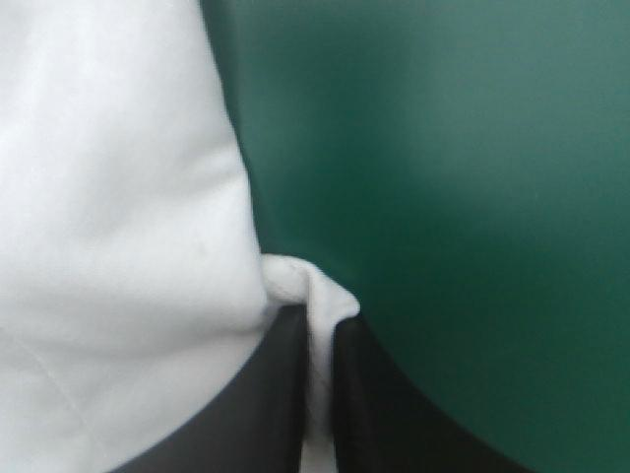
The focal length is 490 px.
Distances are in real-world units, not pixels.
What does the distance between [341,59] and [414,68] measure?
1.5cm

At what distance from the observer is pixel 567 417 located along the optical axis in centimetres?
12.6

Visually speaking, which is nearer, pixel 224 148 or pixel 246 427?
pixel 246 427

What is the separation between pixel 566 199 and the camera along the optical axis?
10.8 centimetres

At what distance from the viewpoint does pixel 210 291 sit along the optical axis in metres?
0.12

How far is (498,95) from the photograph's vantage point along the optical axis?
0.10m

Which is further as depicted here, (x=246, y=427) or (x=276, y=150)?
(x=276, y=150)

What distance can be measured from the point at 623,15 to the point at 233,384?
10.1 cm

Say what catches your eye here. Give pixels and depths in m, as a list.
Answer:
- T-shirt (109, 197): 0.107 m

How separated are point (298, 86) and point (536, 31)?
0.05 m

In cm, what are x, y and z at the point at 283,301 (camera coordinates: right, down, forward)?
(-0.8, 2.2, 12.0)

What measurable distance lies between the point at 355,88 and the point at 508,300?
62 mm

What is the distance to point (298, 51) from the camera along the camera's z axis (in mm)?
101

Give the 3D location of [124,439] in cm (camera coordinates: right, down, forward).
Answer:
(-5.1, 6.1, 13.3)

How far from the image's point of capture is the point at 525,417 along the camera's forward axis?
0.13 meters

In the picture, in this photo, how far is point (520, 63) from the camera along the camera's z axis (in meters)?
0.10

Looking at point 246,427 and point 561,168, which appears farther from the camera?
point 561,168

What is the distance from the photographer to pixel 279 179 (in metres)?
0.11
